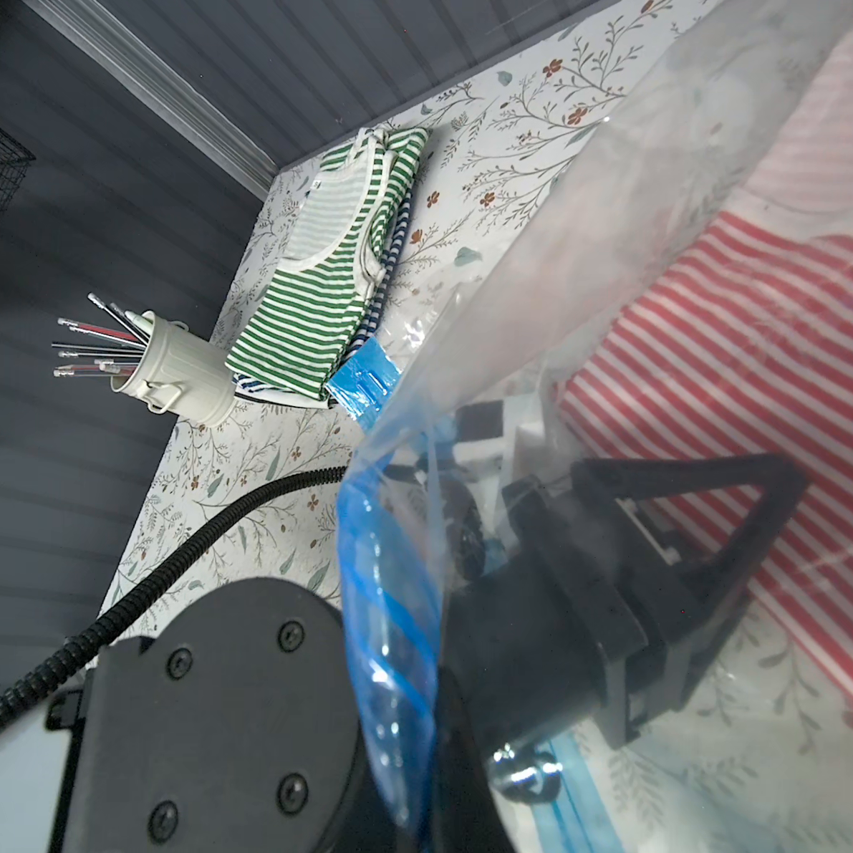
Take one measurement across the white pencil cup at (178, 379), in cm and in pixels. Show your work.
Actual span ~ 8.9 cm
Edges: (161, 413), (199, 338)
Apparent span = sqrt((199 - 161)**2 + (413 - 338)**2) = 84 px
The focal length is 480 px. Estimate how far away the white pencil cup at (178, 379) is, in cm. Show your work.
Distance = focal length * actual span / apparent span = 480 * 8.9 / 84 = 50.9 cm
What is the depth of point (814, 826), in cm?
17.8
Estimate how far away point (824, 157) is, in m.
0.22
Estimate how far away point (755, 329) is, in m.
0.21
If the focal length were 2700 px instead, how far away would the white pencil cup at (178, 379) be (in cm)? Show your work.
Distance = focal length * actual span / apparent span = 2700 * 8.9 / 84 = 286.1 cm
